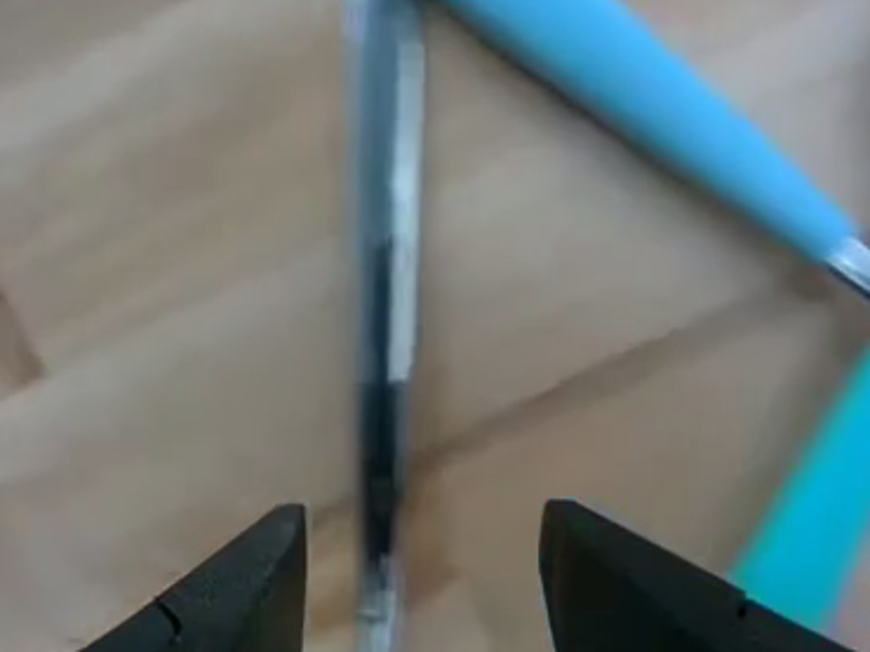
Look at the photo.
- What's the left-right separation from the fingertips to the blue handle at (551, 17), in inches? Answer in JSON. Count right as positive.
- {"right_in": 0.7}
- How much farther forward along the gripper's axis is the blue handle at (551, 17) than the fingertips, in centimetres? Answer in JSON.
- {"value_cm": 3.0}
